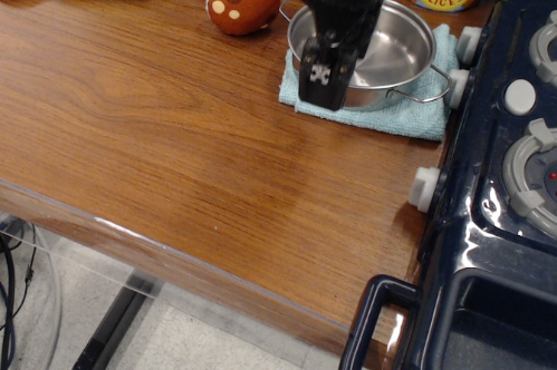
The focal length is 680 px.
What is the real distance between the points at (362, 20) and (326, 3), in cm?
6.2
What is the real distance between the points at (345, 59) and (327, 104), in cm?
4.4
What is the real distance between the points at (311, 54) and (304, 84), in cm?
2.5
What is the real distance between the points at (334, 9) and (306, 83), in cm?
4.9
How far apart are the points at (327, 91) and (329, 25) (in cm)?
5.0
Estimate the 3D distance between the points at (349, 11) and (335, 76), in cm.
3.6
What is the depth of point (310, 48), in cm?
37.1
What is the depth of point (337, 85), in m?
0.38
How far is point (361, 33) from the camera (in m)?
0.43
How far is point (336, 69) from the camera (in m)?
0.37
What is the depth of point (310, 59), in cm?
37.6
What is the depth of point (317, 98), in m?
0.40
